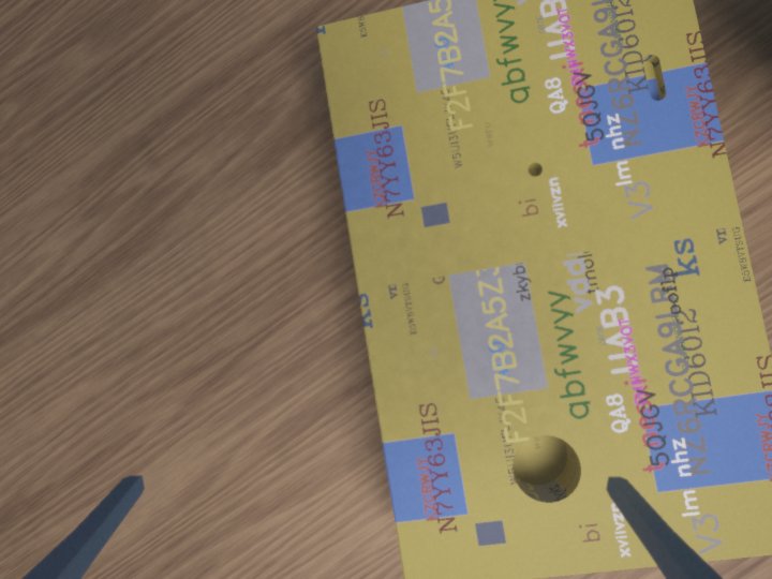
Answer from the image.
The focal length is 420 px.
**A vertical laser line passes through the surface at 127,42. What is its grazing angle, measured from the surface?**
roughly 90 deg

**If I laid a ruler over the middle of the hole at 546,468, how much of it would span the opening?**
roughly 2 cm

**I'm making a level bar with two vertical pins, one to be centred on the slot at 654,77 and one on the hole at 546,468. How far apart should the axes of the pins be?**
roughly 12 cm

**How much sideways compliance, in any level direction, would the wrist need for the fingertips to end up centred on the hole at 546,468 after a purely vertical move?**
roughly 5 cm

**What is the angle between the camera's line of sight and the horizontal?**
roughly 83 deg

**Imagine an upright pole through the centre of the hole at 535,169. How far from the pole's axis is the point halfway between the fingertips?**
roughly 9 cm

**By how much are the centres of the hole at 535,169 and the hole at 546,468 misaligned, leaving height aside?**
roughly 9 cm

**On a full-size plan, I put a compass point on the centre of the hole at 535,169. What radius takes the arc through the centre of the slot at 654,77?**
roughly 5 cm

